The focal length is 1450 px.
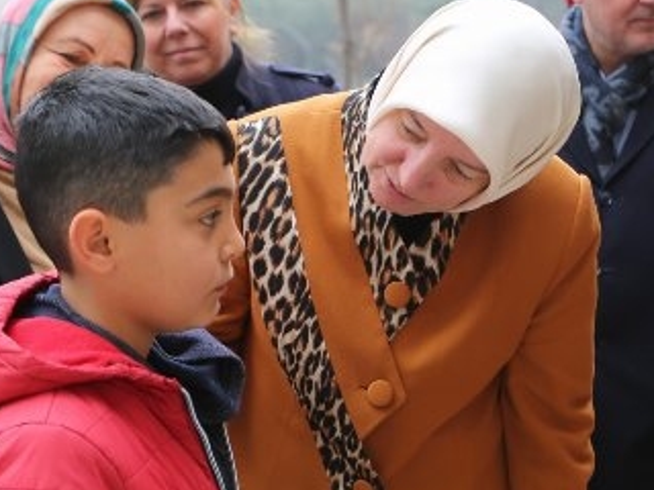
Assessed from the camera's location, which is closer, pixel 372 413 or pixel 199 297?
pixel 199 297

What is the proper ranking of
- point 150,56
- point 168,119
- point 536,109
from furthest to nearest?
point 150,56
point 536,109
point 168,119

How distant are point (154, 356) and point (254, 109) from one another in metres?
1.45

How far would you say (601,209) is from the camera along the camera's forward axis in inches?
113

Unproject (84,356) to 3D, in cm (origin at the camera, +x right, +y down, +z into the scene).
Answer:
(-26, 12, 159)

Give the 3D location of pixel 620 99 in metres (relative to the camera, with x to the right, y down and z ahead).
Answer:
(0.59, -0.29, 2.91)

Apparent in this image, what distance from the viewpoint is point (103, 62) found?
2.30 m

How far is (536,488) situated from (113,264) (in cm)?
89

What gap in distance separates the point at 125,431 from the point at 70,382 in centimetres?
8

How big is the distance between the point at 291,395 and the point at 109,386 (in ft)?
1.89

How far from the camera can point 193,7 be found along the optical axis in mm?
3100

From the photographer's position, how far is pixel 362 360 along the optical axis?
2100 mm

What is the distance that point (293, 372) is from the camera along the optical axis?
215cm

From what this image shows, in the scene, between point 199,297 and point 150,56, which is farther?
point 150,56

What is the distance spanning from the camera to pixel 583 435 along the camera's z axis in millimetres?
2240

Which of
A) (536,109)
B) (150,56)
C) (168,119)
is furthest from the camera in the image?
(150,56)

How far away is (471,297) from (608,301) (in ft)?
2.71

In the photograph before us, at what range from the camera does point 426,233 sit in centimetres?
211

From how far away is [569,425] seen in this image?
222 cm

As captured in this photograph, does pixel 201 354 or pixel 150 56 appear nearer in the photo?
pixel 201 354

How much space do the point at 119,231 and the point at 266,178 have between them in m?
0.57

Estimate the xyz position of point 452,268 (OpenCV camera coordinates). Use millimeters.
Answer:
(185, 34, 2120)

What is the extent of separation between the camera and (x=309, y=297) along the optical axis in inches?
83.9
